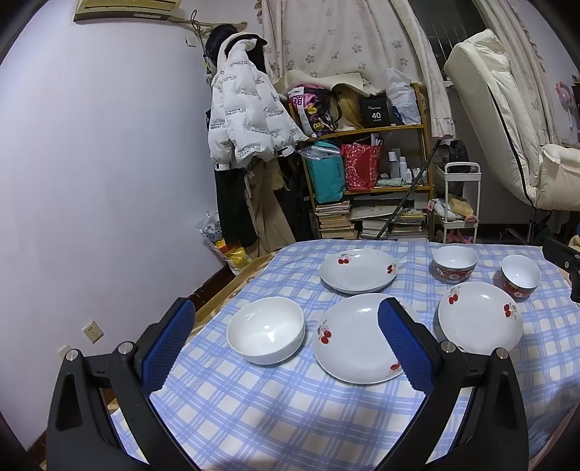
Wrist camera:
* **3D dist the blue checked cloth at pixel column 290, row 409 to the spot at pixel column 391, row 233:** 115 cm.
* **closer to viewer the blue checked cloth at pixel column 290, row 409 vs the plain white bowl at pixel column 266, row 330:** The blue checked cloth.
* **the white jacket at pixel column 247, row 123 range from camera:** 85 cm.
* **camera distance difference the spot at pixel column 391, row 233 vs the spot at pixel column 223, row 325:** 73 cm.
